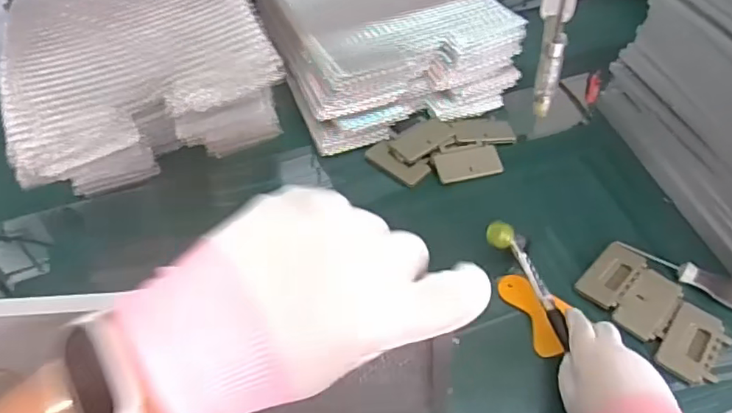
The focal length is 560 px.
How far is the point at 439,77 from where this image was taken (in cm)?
77.8

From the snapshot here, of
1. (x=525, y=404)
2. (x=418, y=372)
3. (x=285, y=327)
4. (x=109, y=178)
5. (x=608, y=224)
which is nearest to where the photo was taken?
(x=285, y=327)

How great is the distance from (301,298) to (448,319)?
6.0cm

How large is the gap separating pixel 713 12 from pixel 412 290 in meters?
0.507

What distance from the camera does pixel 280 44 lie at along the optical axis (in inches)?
33.27

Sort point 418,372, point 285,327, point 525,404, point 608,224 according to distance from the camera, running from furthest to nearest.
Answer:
1. point 608,224
2. point 525,404
3. point 418,372
4. point 285,327

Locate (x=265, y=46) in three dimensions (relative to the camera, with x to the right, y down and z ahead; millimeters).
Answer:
(-108, -172, 602)

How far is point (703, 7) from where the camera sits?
1.840ft

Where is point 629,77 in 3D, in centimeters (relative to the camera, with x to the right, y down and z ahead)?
(34.4, -16.8, 73.1)

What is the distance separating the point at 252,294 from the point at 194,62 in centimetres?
45.3

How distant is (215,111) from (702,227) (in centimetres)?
58.0

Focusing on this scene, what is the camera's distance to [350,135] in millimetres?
755

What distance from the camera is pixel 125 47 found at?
628mm

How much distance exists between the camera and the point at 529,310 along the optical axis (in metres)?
0.601

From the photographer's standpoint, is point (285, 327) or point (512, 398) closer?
point (285, 327)

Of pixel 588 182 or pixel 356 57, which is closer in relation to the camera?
pixel 356 57

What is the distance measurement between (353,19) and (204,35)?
0.251 meters

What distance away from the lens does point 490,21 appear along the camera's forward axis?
745 millimetres

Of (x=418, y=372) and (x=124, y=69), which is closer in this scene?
(x=418, y=372)

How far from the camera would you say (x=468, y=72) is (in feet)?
2.520

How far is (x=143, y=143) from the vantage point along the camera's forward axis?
29.21 inches

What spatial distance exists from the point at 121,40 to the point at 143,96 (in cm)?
8.3

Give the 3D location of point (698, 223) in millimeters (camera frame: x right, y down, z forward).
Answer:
(396, 21, 667)
